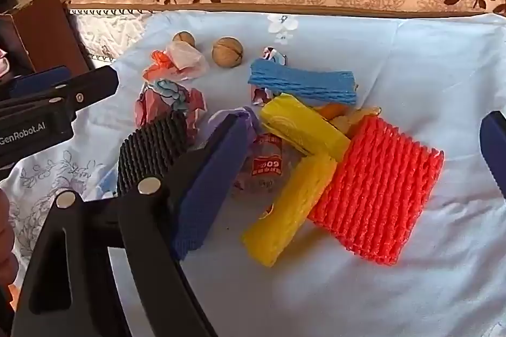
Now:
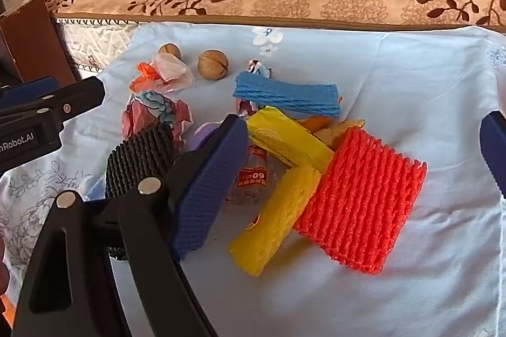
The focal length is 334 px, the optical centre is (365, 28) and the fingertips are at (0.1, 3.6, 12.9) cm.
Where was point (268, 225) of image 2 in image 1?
[282, 214]
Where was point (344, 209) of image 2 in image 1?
[360, 198]
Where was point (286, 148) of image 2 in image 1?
[301, 136]
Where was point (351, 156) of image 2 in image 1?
[368, 144]
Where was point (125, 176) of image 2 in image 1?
[138, 164]
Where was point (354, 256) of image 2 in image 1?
[369, 246]
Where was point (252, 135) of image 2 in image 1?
[266, 123]
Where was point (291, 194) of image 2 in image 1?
[306, 183]
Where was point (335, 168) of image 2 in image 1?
[351, 156]
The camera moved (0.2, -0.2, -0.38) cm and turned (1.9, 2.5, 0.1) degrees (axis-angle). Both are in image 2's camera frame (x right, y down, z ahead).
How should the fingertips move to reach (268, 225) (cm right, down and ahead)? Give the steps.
Match in image 1: (282, 214)
Lens distortion: too large to triangulate
Depth ~ 15.9 cm
Right of the camera ~ -5.5 cm
Down from the camera ~ 11.1 cm
From the fingertips = (right, down, depth) - fingertips = (-5.5, 11.1, 15.9) - (0.1, 3.6, 12.9) = (-5.6, 7.5, 3.0) cm
If I closed now, would that point be between the fingertips? no
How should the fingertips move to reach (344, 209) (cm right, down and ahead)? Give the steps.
Match in image 1: (360, 198)
Lens distortion: too large to triangulate
Depth ~ 17.9 cm
Right of the camera ~ -1.2 cm
Down from the camera ~ 10.9 cm
From the fingertips = (right, down, depth) - fingertips = (-1.2, 10.9, 17.9) - (0.1, 3.6, 12.9) = (-1.3, 7.3, 5.0) cm
If I closed now, would that point be between the fingertips? no
